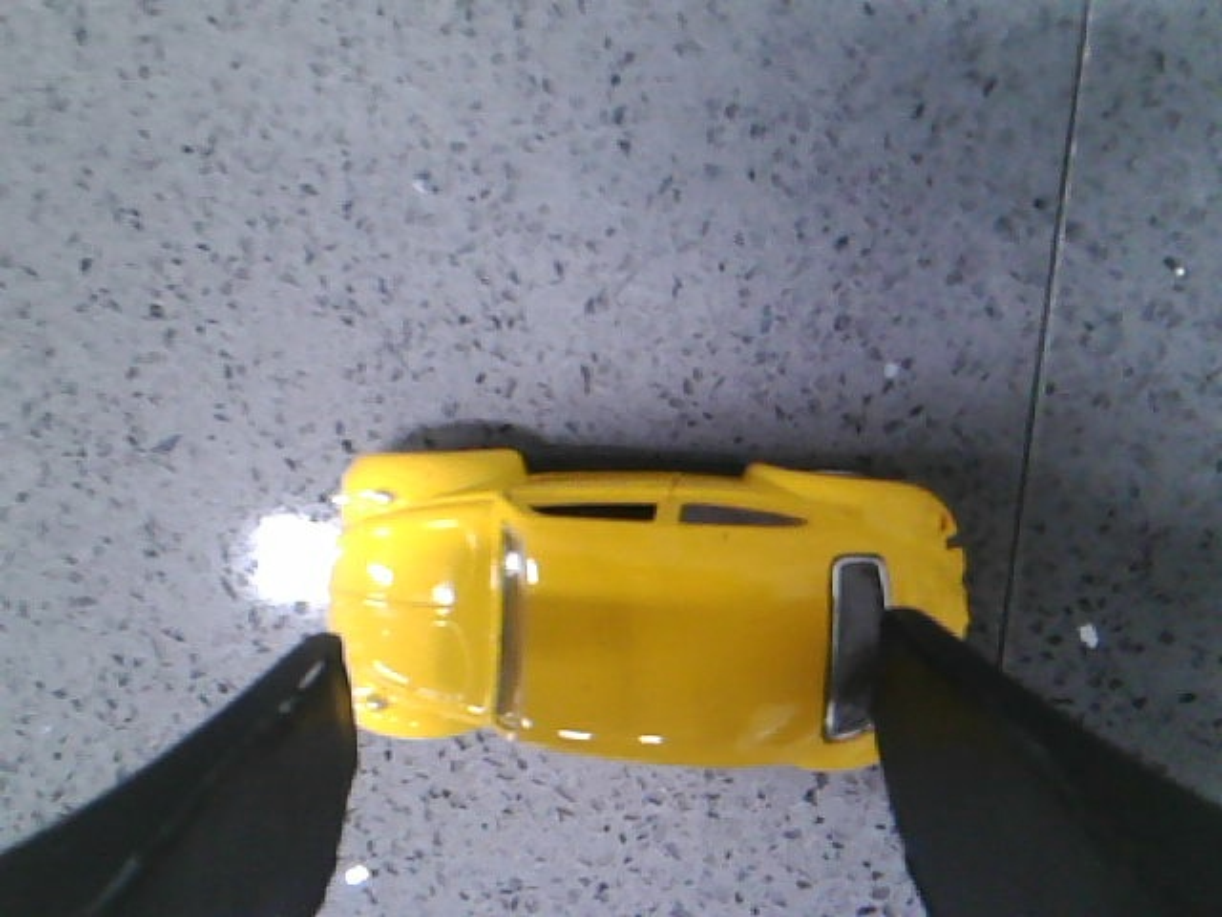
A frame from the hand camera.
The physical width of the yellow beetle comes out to 42 mm.
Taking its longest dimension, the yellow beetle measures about 99 mm.
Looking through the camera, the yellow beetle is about 133 mm away.
